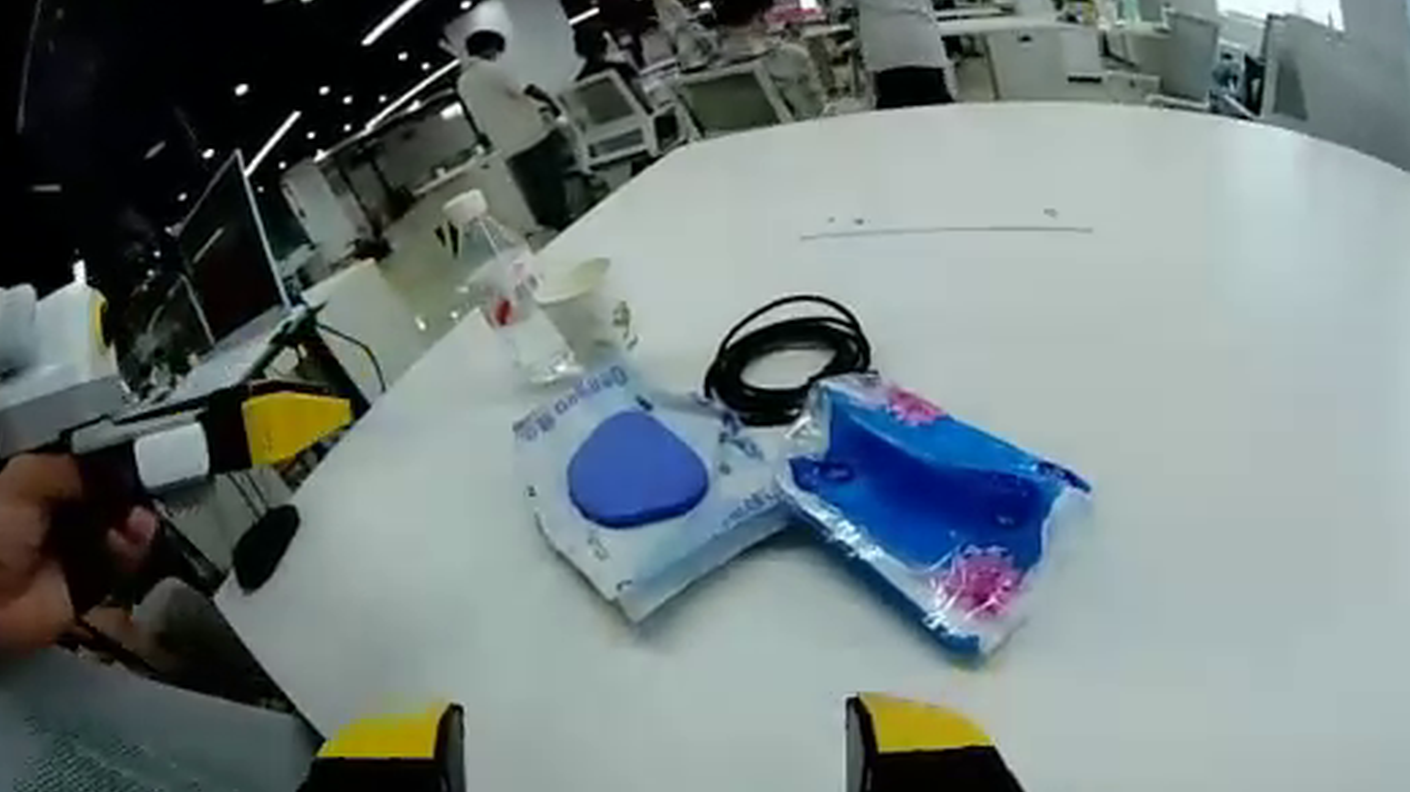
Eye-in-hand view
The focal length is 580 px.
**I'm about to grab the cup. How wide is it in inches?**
2.0

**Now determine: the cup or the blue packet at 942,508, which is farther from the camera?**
cup

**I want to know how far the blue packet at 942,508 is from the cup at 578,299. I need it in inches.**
11.4

